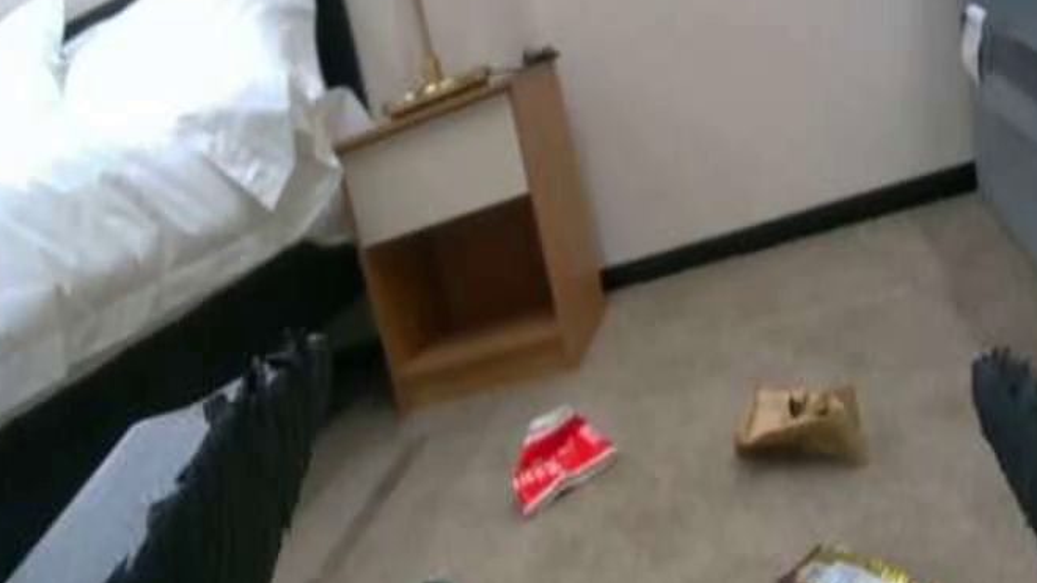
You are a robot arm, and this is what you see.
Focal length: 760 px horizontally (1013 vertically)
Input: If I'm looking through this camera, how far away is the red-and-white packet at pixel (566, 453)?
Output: 115.3 centimetres
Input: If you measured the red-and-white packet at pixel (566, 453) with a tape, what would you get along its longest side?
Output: 14.3 centimetres
